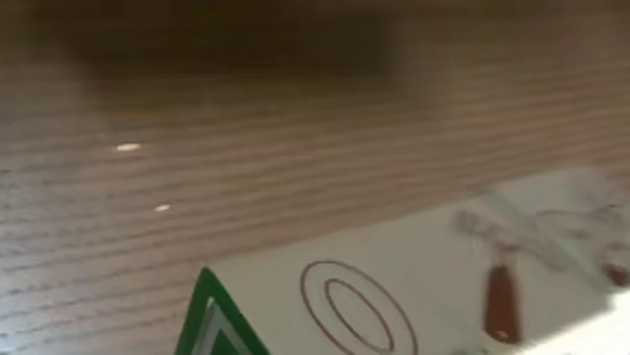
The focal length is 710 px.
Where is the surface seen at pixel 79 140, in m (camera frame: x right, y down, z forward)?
(-0.052, -0.008, 0.150)

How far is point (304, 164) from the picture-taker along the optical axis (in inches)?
7.33

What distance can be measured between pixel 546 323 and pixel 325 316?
1.34 inches

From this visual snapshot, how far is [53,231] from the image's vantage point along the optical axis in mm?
151

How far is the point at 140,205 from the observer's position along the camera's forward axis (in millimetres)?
162

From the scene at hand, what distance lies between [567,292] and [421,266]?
2.4 cm

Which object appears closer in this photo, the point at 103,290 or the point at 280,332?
the point at 280,332

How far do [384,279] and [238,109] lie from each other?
8.4 cm

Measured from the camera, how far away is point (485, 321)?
3.92 inches

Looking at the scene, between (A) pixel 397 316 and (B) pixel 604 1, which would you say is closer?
(A) pixel 397 316

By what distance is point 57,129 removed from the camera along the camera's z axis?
146mm

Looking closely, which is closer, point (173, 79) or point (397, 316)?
point (397, 316)

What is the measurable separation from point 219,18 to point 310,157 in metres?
0.045

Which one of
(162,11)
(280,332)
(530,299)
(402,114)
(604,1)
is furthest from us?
(604,1)

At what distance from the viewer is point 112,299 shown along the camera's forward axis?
16.3 centimetres

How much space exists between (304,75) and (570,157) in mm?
111

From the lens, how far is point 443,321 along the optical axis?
9.6 cm

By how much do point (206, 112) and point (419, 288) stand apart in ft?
0.275

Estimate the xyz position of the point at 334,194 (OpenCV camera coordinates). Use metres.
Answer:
(0.005, 0.005, 0.195)

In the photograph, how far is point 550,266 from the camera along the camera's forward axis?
113 millimetres

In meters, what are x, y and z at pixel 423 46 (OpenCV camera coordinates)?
(0.029, -0.036, 0.201)

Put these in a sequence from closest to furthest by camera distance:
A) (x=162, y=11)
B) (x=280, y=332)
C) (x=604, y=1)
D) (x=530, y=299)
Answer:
(x=280, y=332) < (x=530, y=299) < (x=162, y=11) < (x=604, y=1)

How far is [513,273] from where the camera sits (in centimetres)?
10.9
